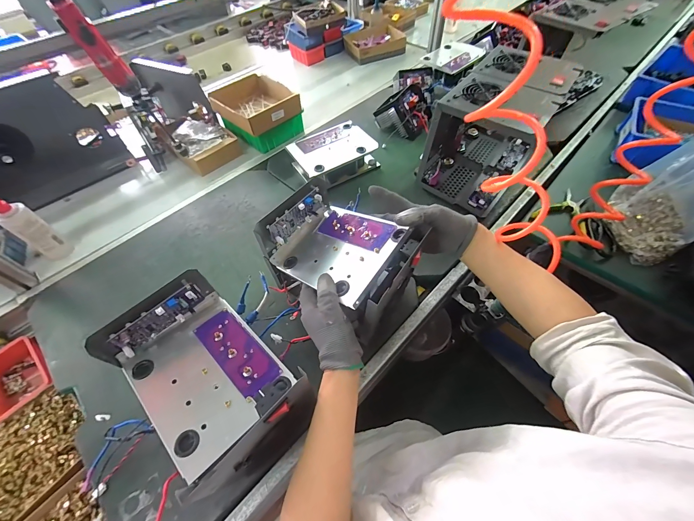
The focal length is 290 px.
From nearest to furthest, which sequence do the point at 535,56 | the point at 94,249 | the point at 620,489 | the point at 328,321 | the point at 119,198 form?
1. the point at 620,489
2. the point at 535,56
3. the point at 328,321
4. the point at 94,249
5. the point at 119,198

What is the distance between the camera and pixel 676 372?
296mm

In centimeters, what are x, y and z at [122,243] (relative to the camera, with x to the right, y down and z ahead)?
(-52.6, -4.0, 68.8)

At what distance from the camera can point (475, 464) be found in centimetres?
31.1

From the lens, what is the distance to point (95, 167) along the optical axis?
0.827 m

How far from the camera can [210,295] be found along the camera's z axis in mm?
452

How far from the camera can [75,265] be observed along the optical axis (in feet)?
2.160

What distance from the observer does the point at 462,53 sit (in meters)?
1.002

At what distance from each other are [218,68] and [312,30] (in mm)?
562

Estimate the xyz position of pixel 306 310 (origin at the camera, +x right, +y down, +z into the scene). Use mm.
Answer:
(-56, 68, 403)

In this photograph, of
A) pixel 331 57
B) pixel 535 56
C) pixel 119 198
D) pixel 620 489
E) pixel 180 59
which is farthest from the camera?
pixel 180 59

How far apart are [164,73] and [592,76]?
4.288 feet

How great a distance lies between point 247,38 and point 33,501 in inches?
72.56

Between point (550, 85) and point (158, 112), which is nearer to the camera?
point (550, 85)

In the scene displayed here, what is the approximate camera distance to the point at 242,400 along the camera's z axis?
0.362m

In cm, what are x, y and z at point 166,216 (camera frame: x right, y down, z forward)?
(-45.1, -11.1, 73.6)

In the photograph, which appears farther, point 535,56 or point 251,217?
point 251,217

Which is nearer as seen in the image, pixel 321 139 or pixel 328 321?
pixel 328 321

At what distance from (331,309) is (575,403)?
0.934 feet

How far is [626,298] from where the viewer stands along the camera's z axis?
632 mm

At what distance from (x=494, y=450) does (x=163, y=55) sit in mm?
1892

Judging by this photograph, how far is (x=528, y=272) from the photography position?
406 mm

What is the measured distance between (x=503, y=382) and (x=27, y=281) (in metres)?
1.477
